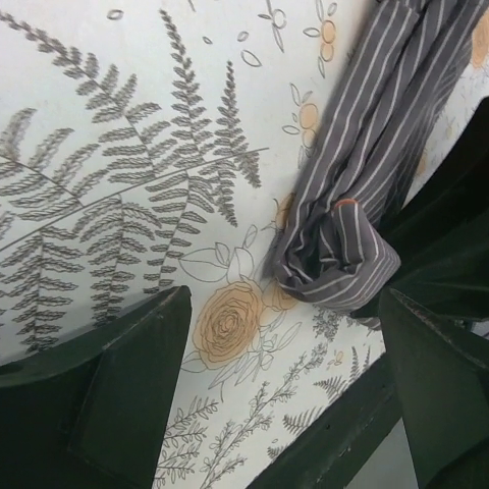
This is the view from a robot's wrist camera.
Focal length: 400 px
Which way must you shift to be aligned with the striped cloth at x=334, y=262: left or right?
Right.
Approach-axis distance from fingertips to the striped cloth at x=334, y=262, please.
2.9 centimetres.
